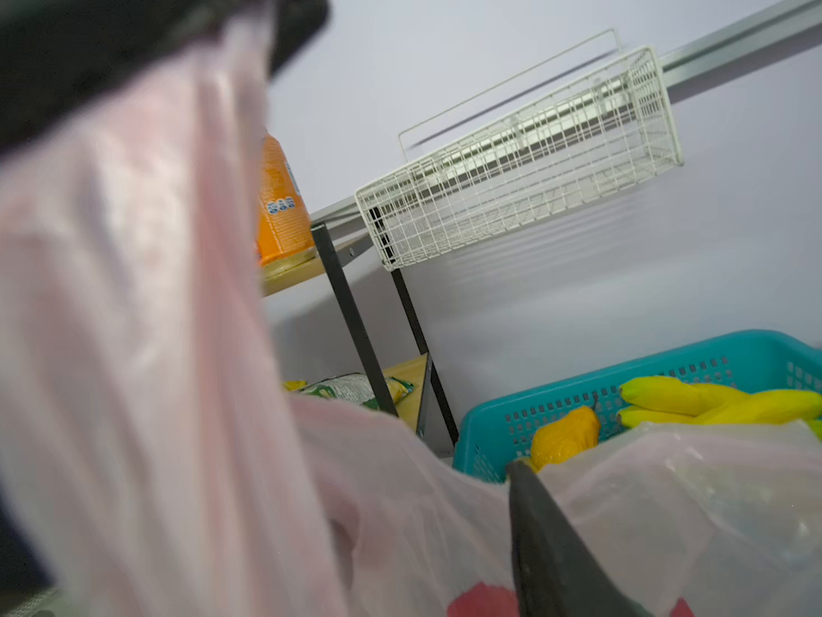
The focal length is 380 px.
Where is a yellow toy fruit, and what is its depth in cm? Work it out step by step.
Pixel: (563, 438)
Endpoints: (531, 454), (598, 421)
Apparent size = sqrt((598 - 531)**2 + (454 - 421)**2) = 75 px
True size ~ 8.2 cm
Depth = focal length * true size / apparent size = 380 * 8.2 / 75 = 41.5 cm
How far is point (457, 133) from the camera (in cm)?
47.6
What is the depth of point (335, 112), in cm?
51.8
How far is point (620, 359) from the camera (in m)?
0.492
